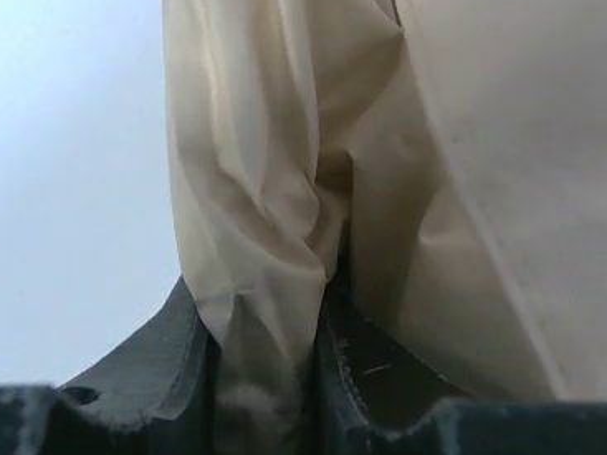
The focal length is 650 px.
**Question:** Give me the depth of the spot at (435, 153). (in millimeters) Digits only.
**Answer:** 160

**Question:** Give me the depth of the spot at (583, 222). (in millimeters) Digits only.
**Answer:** 163

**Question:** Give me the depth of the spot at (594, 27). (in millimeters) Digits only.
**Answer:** 161

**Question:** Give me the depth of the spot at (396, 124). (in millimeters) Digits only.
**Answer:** 156

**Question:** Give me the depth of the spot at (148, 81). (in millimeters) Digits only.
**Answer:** 190

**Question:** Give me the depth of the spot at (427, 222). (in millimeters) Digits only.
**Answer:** 159

